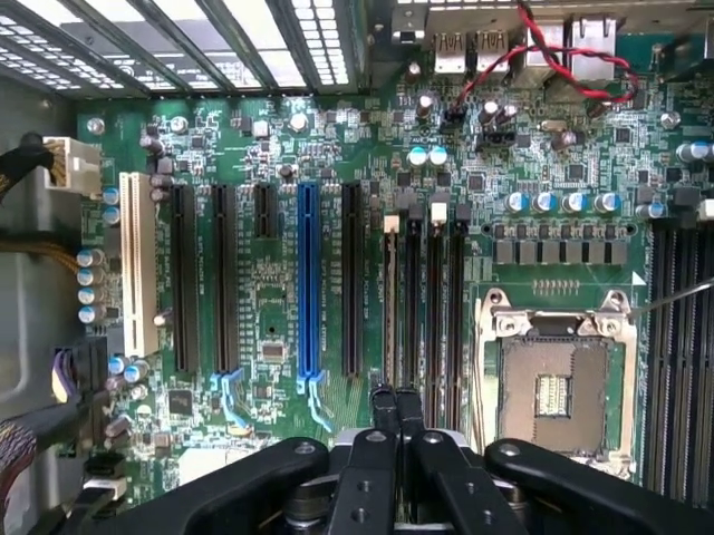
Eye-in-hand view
- the spot at 696,188 z distance from camera: 193 mm
- estimated depth of the spot at 351,70: 178 mm
- the spot at 547,283 range from camera: 206 mm
- distance from the spot at 529,98 to the spot at 547,283: 86 mm
- Distance (the spot at 112,443, the spot at 613,458): 242 mm
- Euclidean distance the spot at 696,188 to the spot at 351,70: 161 mm
- depth at the spot at 529,98: 201 mm
